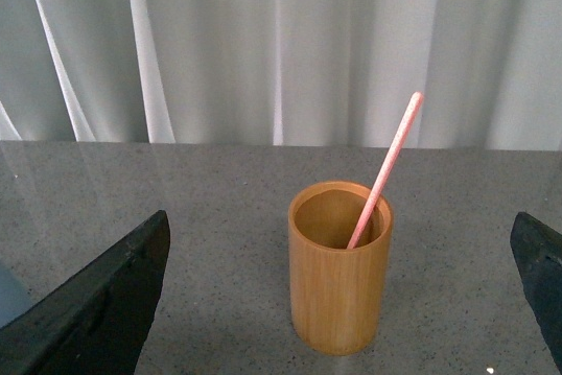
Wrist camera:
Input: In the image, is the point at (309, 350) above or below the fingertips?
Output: Below
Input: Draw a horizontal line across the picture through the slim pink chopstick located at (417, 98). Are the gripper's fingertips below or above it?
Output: Below
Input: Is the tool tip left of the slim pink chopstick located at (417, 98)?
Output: Yes
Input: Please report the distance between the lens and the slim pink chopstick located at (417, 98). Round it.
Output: 12 inches
